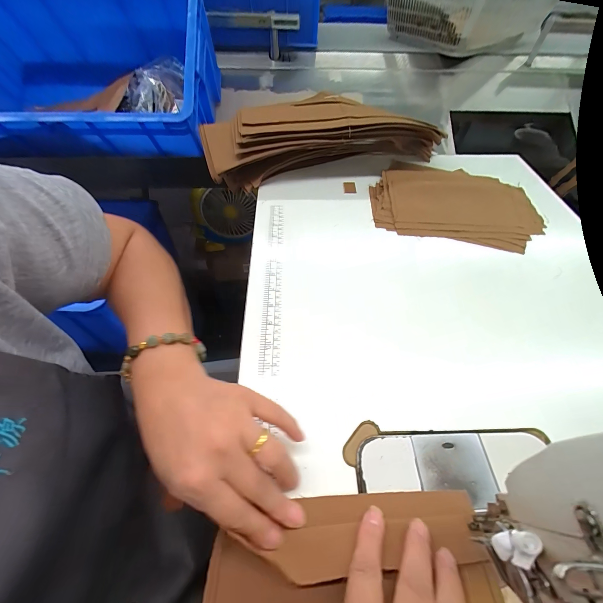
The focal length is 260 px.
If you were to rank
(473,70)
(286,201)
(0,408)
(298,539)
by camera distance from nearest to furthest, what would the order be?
(0,408) → (298,539) → (286,201) → (473,70)

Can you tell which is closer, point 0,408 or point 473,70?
point 0,408

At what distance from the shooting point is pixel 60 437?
0.652 ft

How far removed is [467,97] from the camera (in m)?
0.816

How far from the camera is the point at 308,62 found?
0.739m

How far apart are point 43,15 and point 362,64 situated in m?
0.738

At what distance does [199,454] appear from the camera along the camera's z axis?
17.2 cm

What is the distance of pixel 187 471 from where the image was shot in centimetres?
17.0

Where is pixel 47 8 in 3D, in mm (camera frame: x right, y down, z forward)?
(-517, -597, 536)

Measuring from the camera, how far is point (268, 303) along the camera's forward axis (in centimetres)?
32.8

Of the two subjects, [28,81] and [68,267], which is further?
[28,81]

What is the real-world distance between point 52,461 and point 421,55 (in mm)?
1093

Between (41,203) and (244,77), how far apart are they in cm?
74.3

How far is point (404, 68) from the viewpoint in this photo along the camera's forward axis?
76.5 cm

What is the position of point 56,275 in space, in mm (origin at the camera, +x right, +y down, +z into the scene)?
(-204, -22, 219)

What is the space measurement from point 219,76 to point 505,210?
732mm

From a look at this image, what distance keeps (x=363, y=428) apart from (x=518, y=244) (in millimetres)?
366

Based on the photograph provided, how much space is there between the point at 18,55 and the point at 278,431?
1006mm

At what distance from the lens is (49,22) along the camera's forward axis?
1.826 feet

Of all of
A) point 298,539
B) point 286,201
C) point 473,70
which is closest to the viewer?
point 298,539

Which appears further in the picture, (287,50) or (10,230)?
(287,50)

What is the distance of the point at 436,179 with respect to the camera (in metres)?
0.456

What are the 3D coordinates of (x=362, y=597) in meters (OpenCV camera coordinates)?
(0.036, 0.175, 0.156)
